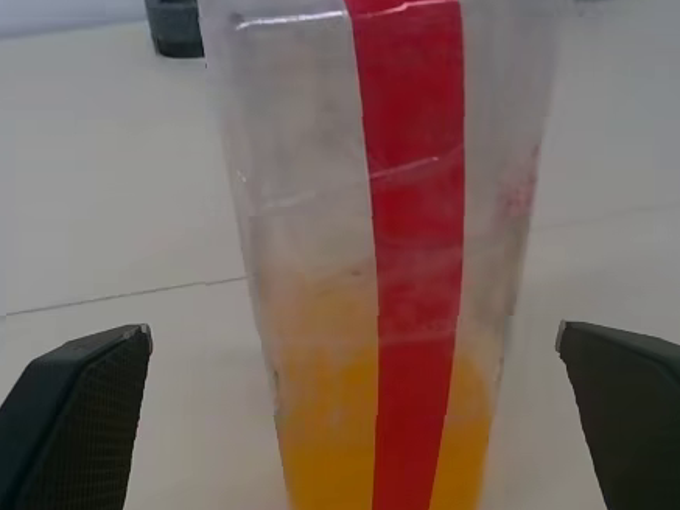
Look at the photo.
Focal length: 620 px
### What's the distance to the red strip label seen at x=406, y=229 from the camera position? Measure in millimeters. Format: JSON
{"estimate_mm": 93}

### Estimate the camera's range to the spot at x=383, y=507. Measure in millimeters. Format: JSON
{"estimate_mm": 121}

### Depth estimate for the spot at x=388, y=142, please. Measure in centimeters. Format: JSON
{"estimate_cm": 8.7}

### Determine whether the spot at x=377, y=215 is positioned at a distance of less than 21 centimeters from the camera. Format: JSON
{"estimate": true}

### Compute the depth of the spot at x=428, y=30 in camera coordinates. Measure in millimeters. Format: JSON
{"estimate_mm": 81}

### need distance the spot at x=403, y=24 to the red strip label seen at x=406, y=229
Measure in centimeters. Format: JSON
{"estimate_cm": 2.9}

